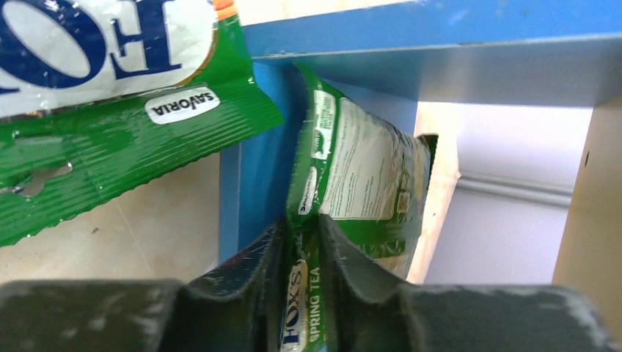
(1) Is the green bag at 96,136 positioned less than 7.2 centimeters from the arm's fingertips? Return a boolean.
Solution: false
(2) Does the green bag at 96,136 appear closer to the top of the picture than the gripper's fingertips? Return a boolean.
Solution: true
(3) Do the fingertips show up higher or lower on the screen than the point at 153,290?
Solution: higher
